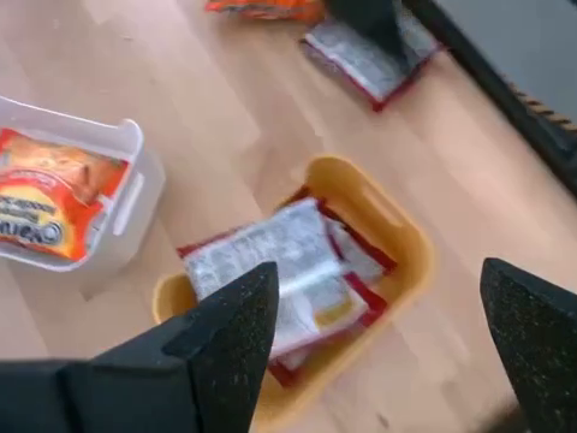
Aligning the TCP with the orange bin located at 412,241 requires a shift to the right.
Depth-wise, along the approach, the orange bin located at 412,241 lies in front of the fingers by 210 millimetres.
